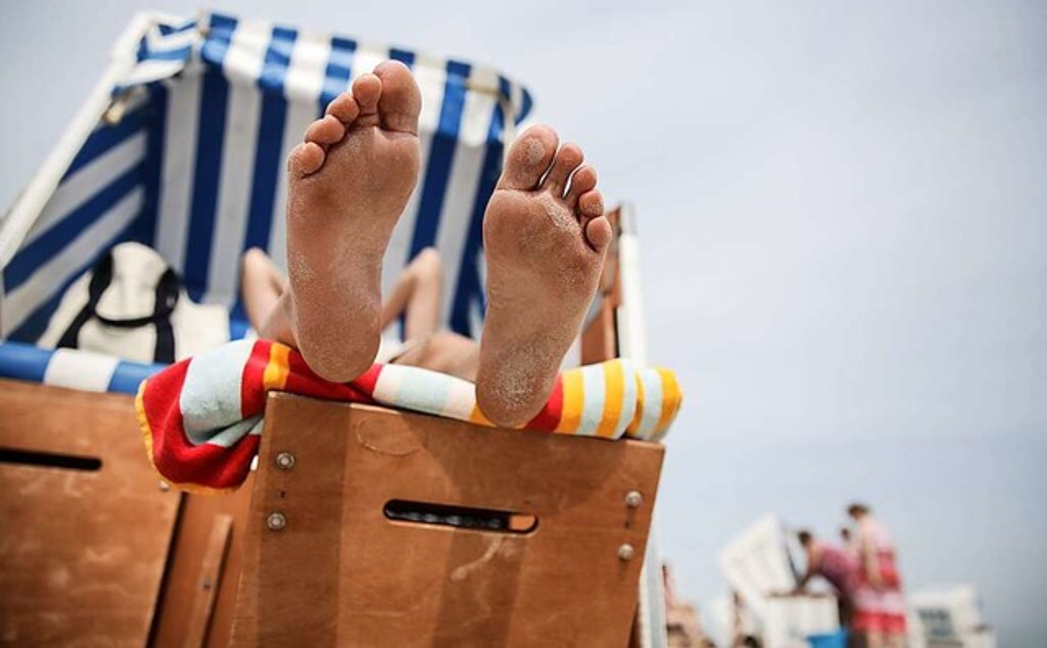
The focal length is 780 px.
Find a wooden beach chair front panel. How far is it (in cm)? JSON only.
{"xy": [437, 565], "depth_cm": 77.4}
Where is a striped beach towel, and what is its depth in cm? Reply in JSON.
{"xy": [244, 370], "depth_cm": 75.6}
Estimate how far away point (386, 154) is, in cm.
73.4
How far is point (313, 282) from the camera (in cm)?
71.9
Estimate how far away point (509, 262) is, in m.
0.776
